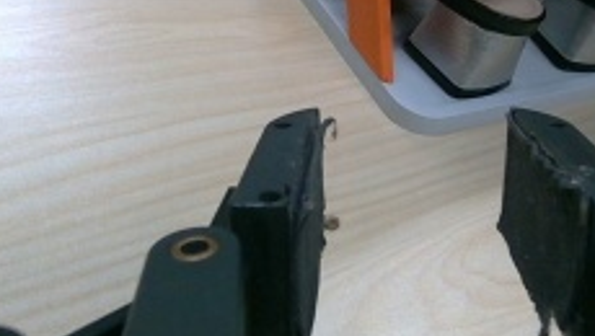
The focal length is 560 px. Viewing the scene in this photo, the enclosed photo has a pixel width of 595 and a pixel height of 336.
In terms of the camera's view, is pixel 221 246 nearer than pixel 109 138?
Yes

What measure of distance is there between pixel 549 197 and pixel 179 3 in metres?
0.271

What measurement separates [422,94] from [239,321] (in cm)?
24.1

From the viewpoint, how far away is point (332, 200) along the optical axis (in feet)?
0.785

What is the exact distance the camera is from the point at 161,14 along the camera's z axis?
11.89 inches

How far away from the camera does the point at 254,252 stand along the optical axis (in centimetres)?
7.7

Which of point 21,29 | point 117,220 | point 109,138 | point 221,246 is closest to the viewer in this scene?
point 221,246

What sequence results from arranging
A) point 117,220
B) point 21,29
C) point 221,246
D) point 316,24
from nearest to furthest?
point 221,246 → point 117,220 → point 21,29 → point 316,24

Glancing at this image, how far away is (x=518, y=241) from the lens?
0.312 feet

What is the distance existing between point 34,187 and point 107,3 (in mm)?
124

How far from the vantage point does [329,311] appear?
0.674 feet

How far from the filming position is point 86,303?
0.191 metres

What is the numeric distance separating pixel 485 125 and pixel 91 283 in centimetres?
20.3

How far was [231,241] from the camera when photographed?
0.240ft

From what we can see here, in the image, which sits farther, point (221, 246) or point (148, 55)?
point (148, 55)

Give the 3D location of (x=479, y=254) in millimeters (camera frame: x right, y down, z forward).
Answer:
(78, 37, 236)

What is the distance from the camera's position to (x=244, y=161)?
9.56 inches

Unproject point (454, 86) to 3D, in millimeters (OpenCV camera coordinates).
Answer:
(82, -43, 285)

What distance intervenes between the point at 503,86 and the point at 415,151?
0.073 metres

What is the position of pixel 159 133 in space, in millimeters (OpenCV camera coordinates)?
(-57, -15, 245)

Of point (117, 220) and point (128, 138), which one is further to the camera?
point (128, 138)

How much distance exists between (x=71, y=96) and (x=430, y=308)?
17.2cm

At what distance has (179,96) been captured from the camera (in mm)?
262
